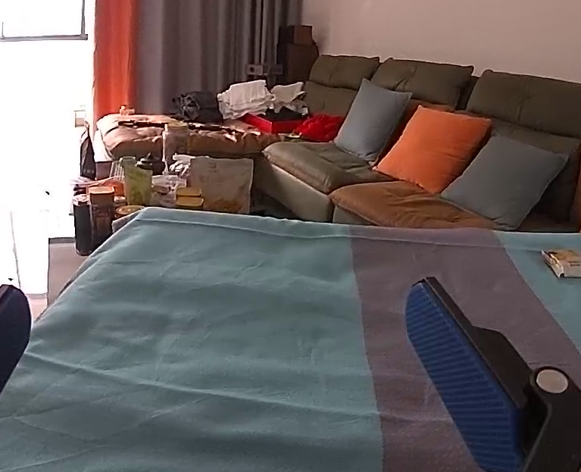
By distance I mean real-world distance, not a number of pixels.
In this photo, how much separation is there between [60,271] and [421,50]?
2234mm

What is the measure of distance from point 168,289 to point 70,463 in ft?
0.569

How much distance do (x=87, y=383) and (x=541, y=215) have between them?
1.600 meters

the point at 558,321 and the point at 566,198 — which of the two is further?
the point at 566,198

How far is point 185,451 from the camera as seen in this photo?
190 millimetres

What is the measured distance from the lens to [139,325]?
0.922 feet

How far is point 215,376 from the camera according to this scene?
246 millimetres

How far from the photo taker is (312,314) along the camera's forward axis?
0.321 meters

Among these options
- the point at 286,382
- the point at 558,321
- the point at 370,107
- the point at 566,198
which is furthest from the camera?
the point at 370,107

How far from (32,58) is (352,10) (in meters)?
2.492

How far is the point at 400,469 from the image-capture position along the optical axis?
0.191m

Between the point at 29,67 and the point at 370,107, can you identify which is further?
the point at 29,67

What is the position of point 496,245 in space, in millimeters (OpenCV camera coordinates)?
(209, 17, 441)

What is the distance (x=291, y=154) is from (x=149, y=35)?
1.834 metres

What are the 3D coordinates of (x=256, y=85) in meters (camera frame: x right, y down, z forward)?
(-0.221, -1.018, 3.046)

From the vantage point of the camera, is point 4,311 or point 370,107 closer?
point 4,311

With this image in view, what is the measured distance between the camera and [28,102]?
3.159 m

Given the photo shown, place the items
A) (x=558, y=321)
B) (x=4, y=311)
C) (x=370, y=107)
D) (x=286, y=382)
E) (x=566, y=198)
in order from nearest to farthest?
(x=4, y=311)
(x=286, y=382)
(x=558, y=321)
(x=566, y=198)
(x=370, y=107)

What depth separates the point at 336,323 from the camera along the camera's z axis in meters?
0.312

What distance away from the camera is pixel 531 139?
1566mm

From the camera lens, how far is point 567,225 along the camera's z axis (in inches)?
54.64

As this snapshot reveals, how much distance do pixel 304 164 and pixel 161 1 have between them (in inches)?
79.58

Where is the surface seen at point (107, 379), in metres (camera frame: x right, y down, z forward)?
(-0.094, 0.080, 0.228)
